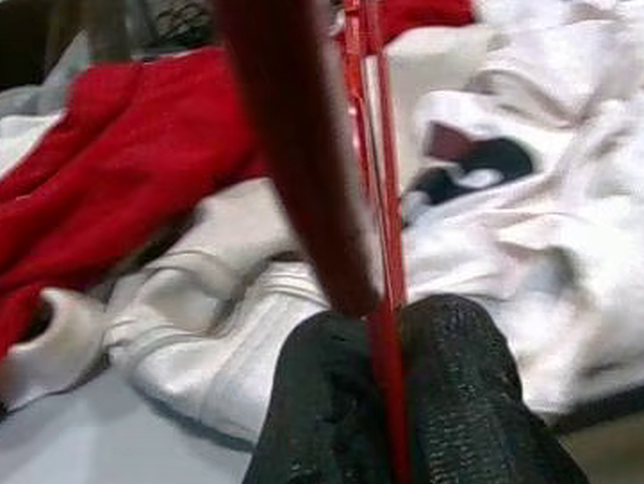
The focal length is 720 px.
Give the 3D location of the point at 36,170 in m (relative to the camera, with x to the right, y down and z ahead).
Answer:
(-0.154, -0.038, 0.396)

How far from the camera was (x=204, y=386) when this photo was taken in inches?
10.51

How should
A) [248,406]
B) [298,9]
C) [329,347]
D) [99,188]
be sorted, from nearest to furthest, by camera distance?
[298,9], [329,347], [248,406], [99,188]

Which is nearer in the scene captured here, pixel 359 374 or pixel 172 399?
pixel 359 374

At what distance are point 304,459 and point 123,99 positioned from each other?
41.8 centimetres

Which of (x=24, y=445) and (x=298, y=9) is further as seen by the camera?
(x=24, y=445)

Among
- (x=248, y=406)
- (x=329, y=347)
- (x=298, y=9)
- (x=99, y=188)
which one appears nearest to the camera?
(x=298, y=9)

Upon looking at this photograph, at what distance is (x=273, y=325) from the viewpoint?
0.266 meters

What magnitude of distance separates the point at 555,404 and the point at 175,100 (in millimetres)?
266

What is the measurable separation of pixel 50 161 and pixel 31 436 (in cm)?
16.5

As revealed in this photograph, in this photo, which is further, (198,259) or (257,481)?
(198,259)

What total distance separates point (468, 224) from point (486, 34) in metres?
0.173

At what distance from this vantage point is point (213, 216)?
0.317 metres

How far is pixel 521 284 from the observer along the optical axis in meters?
0.281

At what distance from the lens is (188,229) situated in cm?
33.5

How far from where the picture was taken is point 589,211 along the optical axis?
12.06 inches

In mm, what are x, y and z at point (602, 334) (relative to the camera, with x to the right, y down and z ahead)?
(97, 32, 245)

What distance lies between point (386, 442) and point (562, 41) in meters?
0.413

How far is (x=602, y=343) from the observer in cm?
24.4

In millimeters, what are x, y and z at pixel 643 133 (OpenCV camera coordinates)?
(163, -55, 365)

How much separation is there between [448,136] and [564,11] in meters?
0.250

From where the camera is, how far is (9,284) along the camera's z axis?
32.9 centimetres

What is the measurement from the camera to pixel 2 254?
333 mm
